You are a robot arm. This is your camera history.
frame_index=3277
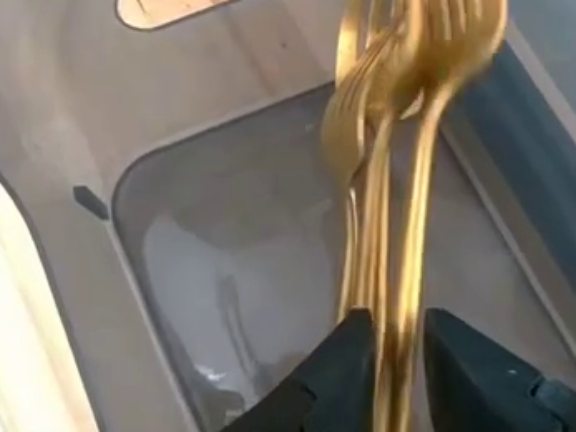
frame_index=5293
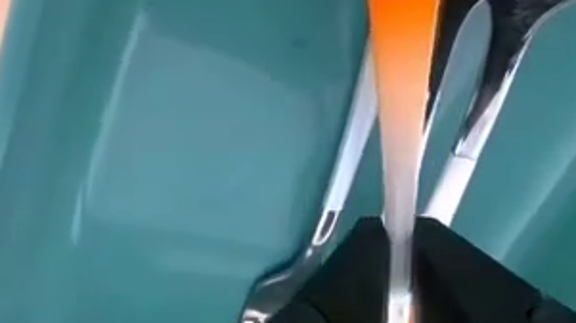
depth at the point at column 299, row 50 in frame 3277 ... 21.5 cm.
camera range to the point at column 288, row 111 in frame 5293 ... 13.8 cm.
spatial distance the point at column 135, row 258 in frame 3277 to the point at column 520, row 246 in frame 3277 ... 13.5 cm.
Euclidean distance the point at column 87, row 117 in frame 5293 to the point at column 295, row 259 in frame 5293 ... 6.2 cm.
